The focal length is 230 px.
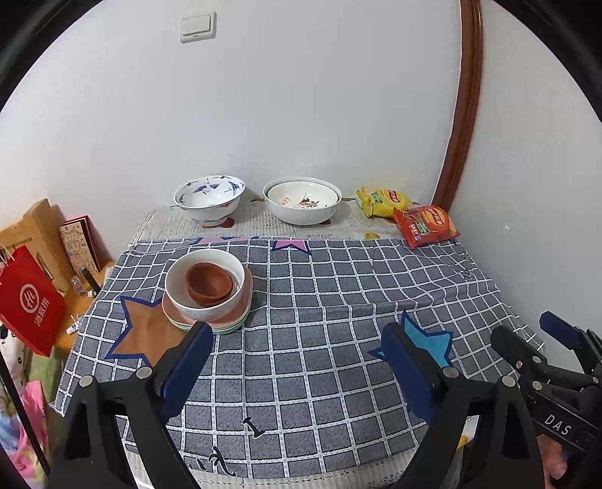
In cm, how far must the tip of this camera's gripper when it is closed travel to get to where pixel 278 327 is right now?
21.7

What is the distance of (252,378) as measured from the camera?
28.0 cm

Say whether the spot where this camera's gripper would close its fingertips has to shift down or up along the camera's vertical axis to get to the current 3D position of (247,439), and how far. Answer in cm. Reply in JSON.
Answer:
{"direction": "down", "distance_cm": 18.0}

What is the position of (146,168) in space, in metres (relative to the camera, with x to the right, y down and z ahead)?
(-0.435, -0.270, 0.525)

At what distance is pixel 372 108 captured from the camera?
524 millimetres

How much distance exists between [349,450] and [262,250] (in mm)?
385

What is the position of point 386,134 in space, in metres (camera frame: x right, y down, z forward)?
(0.264, -0.379, 0.581)

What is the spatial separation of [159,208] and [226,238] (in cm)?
30.5

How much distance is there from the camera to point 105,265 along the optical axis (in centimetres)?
65.0

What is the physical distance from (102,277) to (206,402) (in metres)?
0.687

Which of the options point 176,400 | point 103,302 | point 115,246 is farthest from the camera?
point 115,246

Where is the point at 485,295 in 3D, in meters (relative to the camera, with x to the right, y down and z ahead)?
(0.437, 0.079, 0.403)

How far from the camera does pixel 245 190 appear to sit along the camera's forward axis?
25.08 inches

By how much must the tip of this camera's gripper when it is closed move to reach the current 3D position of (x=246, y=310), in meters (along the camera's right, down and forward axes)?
(-0.074, 0.036, 0.197)

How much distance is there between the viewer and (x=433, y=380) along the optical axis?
66 millimetres

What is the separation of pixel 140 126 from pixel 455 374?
0.743 m

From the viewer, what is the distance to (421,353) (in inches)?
3.21

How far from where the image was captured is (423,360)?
0.078 metres

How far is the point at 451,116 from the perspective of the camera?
53.7cm

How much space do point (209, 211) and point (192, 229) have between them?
0.091 m

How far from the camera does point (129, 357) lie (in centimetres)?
26.6

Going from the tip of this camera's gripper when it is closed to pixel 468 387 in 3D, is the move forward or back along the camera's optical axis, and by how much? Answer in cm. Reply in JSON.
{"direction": "back", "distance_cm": 7.3}

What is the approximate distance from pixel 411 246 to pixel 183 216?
23.08 inches

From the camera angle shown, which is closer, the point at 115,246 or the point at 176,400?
the point at 176,400

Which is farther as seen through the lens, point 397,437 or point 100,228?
point 100,228

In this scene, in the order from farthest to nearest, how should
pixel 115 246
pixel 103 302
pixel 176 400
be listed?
1. pixel 115 246
2. pixel 103 302
3. pixel 176 400

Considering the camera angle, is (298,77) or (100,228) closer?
(298,77)
